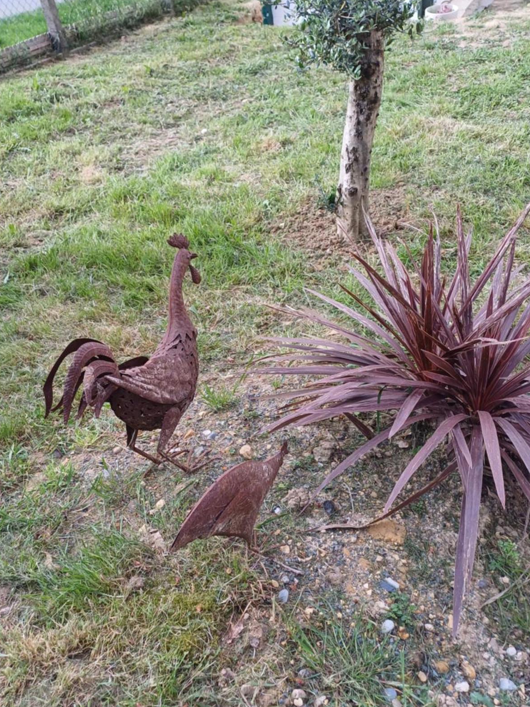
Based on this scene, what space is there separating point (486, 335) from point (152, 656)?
4.66 feet

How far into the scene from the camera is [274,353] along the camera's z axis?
267 centimetres

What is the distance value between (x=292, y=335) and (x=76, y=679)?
1.62 metres

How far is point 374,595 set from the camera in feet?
5.93

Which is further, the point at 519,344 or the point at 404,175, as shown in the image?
the point at 404,175

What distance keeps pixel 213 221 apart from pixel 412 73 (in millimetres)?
2988

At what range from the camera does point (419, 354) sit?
2.08 metres

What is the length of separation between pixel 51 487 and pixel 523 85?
4818mm

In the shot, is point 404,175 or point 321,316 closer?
point 321,316

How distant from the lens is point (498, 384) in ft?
6.66

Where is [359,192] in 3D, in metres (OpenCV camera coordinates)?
(0.49, -0.84, 3.33)

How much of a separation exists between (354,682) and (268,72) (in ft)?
19.2

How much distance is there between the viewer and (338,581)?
1851mm

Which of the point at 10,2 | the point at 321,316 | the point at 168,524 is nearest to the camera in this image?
the point at 168,524

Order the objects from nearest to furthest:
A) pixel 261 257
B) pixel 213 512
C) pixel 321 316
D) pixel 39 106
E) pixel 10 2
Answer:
pixel 213 512, pixel 321 316, pixel 261 257, pixel 39 106, pixel 10 2

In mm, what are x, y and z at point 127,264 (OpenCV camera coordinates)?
(-765, -494, 3534)

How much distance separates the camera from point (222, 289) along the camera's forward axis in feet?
10.7

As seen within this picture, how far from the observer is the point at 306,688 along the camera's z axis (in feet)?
5.33

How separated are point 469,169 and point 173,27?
5428 millimetres

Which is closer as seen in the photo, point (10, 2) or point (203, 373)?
point (203, 373)

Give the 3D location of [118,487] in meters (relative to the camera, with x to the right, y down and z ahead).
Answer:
(-0.52, 0.48, 2.25)

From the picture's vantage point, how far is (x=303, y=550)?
1942 mm

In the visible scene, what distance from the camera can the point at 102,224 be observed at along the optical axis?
3950 millimetres
